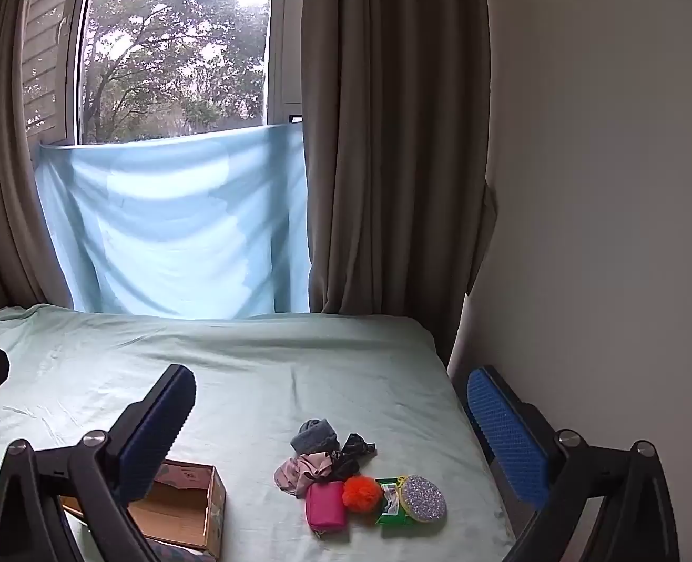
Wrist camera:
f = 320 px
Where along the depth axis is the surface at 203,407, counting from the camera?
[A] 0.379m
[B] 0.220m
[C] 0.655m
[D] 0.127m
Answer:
[C]
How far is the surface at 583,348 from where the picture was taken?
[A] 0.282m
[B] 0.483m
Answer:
[B]
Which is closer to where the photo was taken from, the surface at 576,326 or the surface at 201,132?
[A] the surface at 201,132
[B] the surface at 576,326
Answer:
[B]
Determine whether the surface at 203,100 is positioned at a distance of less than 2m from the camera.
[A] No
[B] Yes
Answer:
[B]
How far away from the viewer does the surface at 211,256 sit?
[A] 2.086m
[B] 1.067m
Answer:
[B]
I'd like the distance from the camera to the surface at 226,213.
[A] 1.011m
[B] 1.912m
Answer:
[A]
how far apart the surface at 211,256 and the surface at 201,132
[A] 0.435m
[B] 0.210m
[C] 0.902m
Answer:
[A]
